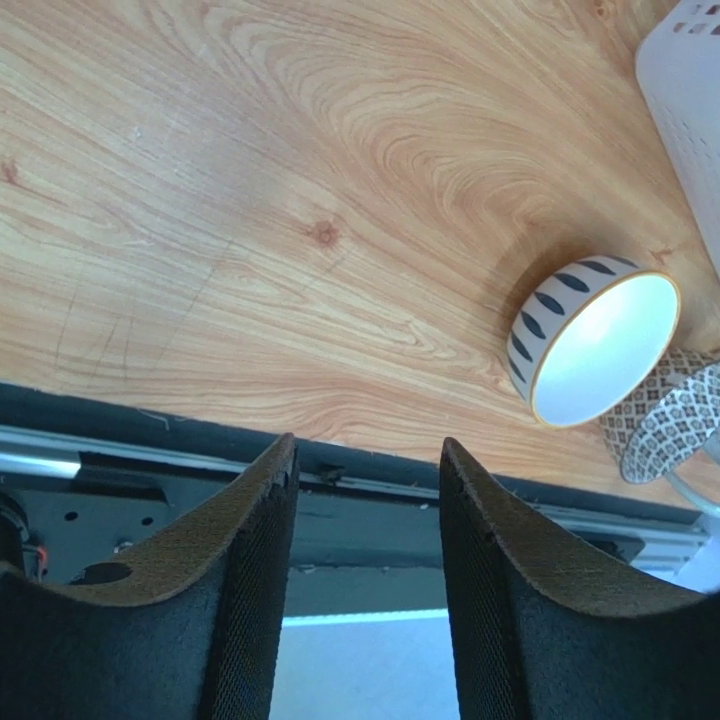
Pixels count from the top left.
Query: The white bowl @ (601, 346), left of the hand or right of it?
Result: Right
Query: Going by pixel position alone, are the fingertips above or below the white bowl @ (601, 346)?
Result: Below
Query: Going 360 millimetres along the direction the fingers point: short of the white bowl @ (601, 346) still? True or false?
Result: False
